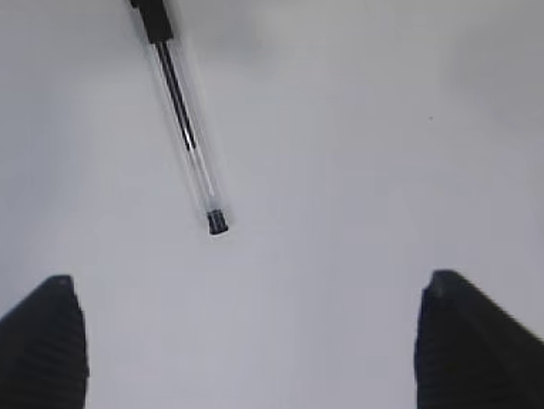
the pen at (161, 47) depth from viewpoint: 28.0 centimeters.
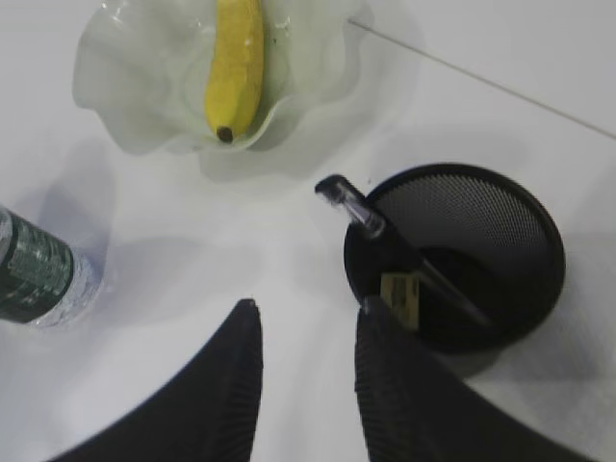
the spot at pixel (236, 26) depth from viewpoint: 37.4 centimeters.
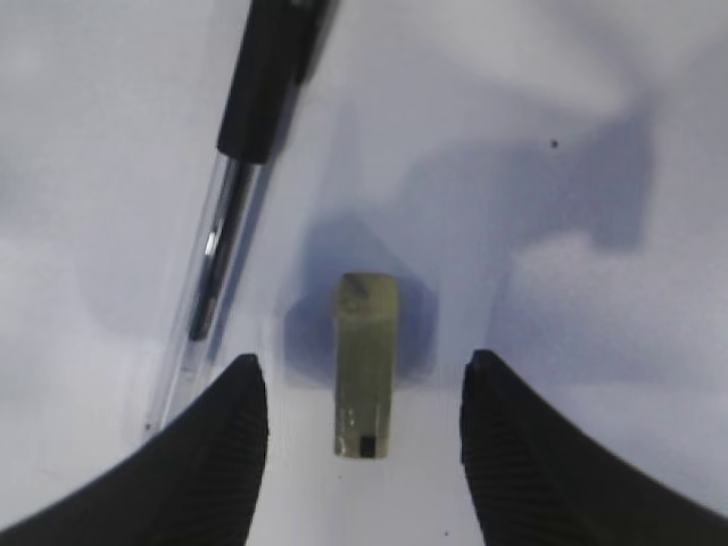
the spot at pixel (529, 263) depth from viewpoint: 12.2 centimeters.
